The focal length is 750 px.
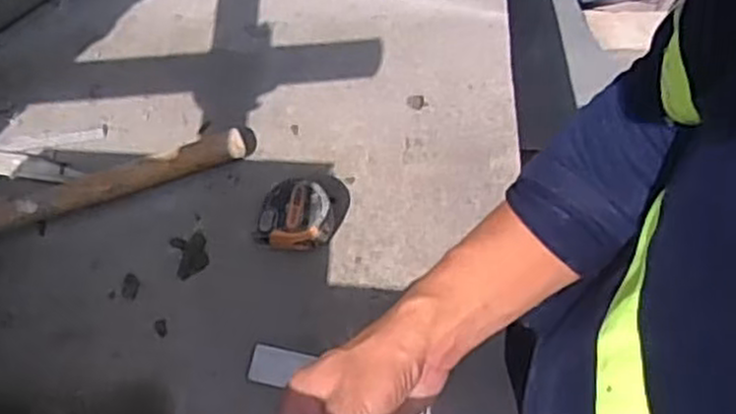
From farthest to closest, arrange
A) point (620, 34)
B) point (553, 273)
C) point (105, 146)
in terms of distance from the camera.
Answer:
1. point (620, 34)
2. point (105, 146)
3. point (553, 273)

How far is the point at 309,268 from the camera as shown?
0.774 meters

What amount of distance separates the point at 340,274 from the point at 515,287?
31.2 cm

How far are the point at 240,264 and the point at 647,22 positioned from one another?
1.269 metres

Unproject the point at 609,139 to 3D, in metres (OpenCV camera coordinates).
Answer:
(0.143, -0.041, 0.453)

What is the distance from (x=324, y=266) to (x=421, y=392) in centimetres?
29.5

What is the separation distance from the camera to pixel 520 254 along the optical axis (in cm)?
48.1

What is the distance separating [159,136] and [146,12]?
7.01 inches

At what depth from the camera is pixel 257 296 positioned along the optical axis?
2.486 feet

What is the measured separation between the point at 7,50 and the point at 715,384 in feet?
2.804

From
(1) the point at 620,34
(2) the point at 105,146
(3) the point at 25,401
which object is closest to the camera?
(3) the point at 25,401

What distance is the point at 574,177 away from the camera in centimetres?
46.4

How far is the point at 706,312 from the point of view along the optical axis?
0.274 metres

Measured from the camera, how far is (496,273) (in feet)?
1.583

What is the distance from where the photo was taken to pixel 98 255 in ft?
2.514

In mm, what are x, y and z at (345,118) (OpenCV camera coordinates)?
(-28, -101, 843)

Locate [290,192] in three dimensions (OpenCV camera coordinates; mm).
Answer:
(-81, -15, 756)

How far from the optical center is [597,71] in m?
1.623

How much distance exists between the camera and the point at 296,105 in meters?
0.848

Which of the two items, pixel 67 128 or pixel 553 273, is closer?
pixel 553 273

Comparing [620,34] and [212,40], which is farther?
[620,34]

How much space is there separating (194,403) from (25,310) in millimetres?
202

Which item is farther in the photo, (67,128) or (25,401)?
(67,128)
